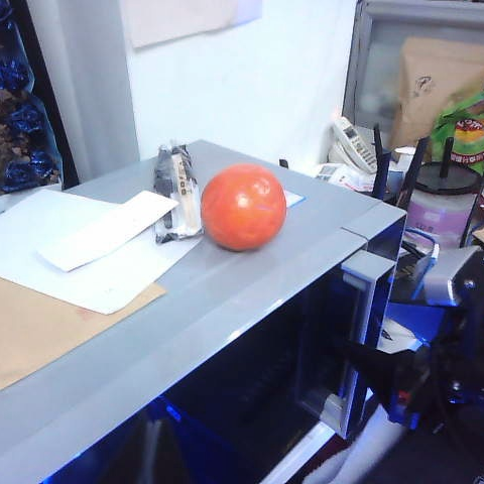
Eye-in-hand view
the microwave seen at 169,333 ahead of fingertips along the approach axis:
20.0 centimeters
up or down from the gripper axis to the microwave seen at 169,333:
down
